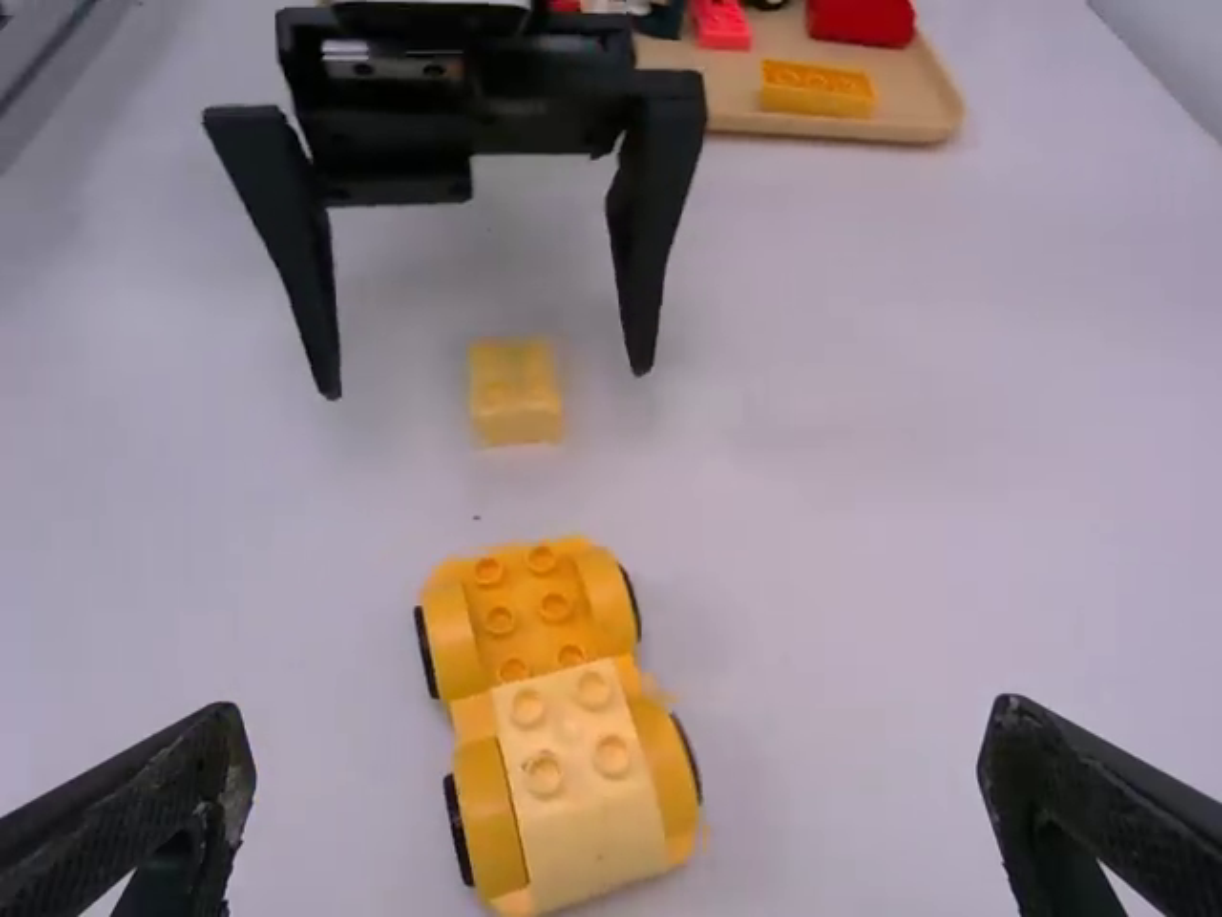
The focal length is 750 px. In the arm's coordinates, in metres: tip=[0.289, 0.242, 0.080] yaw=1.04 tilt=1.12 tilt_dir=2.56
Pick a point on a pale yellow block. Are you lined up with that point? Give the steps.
Pale yellow block: pixel (583, 793)
Where the gripper would land if it went straight down: (581, 870)
Error right in the image ≈ 0.000 m
Error up in the image ≈ 0.015 m
Image right, in the arm's axes = (cos(yaw), sin(yaw)) = (cos(1.04), sin(1.04)) = (0.506, 0.862)
Image up, in the arm's axes = (-sin(yaw), cos(yaw)) = (-0.862, 0.506)
Move = error right × image right + error up × image up = 0.000 × (0.506, 0.862) + 0.015 × (-0.862, 0.506) = (-0.013, 0.008) m
Goal = tip + move = (0.289, 0.242) + (-0.013, 0.008) = (0.276, 0.250) m
Length of the move = √((-0.013)² + 0.008²) = 0.015 m
Lined up (within 0.02 m)? 0.015 < 0.02, so yes
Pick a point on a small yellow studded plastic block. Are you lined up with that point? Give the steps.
Small yellow studded plastic block: pixel (516, 390)
Where the gripper would land if it went straight down: (581, 870)
Error right in the image ≈ -0.025 m
Error up in the image ≈ 0.153 m
Image right, in the arm's axes = (cos(yaw), sin(yaw)) = (cos(1.04), sin(1.04)) = (0.506, 0.862)
Image up, in the arm's axes = (-sin(yaw), cos(yaw)) = (-0.862, 0.506)
Move = error right × image right + error up × image up = -0.025 × (0.506, 0.862) + 0.153 × (-0.862, 0.506) = (-0.145, 0.056) m
Goal = tip + move = (0.289, 0.242) + (-0.145, 0.056) = (0.144, 0.298) m
Length of the move = √((-0.145)² + 0.056²) = 0.155 m
Lined up (within 0.02 m)? 0.155 ≥ 0.02, so no
